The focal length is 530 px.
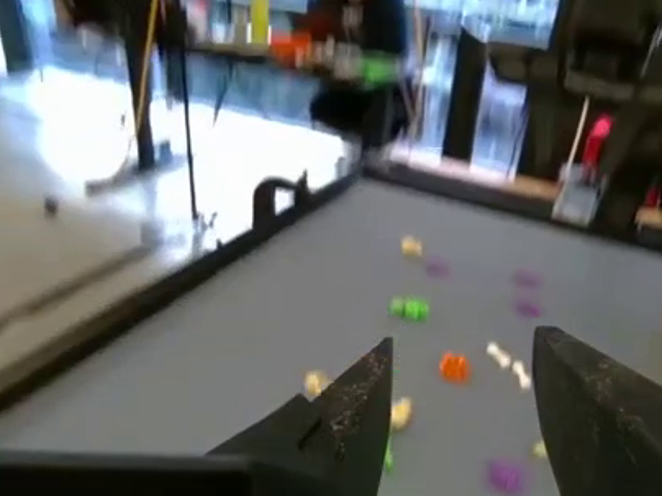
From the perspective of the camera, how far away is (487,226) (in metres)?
0.67

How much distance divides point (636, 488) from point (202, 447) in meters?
0.32

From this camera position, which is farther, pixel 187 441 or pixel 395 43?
pixel 395 43

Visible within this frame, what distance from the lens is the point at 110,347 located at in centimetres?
42.7

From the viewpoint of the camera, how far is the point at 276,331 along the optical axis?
0.45 meters

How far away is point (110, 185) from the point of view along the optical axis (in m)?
2.96

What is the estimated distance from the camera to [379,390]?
0.08 m

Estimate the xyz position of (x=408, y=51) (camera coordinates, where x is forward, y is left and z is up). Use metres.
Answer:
(2.454, -0.365, 0.910)

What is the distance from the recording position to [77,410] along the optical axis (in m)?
0.37

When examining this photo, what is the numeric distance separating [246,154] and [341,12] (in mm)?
1415

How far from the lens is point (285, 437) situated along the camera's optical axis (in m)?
0.06

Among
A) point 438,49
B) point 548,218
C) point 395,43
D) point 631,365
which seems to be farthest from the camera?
point 438,49

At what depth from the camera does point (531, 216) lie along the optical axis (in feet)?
2.29

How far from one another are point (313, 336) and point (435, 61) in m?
3.13

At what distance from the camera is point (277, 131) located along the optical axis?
155.20 inches

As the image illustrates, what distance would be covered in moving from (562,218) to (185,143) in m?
3.17

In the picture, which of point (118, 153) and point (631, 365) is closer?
point (631, 365)

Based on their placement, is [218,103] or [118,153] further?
[218,103]

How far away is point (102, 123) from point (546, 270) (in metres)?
3.88

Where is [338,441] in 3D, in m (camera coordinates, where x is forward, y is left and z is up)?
(0.063, -0.001, -0.023)

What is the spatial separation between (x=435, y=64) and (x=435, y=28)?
0.21 m

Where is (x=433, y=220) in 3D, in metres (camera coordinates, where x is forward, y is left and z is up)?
(0.683, -0.135, 0.036)

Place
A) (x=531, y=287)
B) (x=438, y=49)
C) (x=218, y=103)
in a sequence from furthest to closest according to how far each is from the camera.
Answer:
(x=218, y=103) > (x=438, y=49) > (x=531, y=287)
